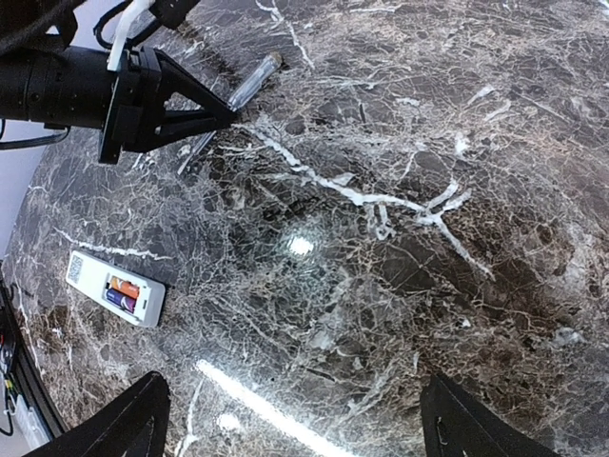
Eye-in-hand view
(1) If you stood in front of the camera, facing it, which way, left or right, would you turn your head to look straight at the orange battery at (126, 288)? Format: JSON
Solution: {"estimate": "right"}
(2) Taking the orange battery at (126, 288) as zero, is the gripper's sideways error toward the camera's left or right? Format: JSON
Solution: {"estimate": "right"}
